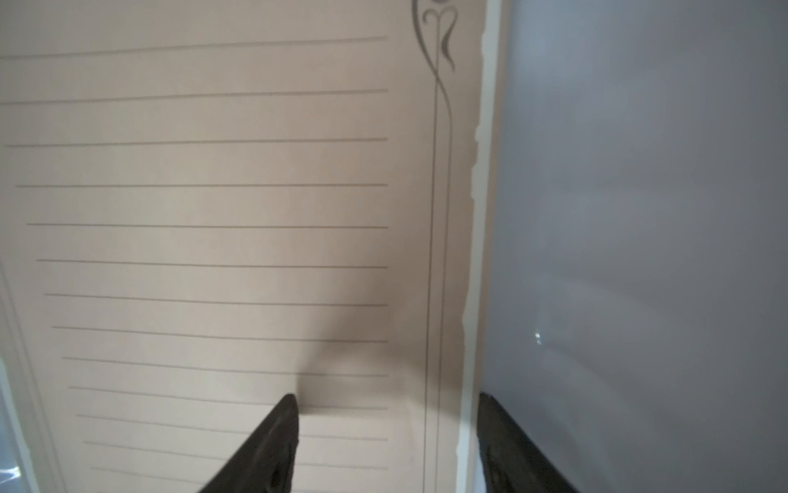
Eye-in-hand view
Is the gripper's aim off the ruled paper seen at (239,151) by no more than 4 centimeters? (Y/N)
N
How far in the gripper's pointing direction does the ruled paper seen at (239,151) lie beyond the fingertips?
21 millimeters
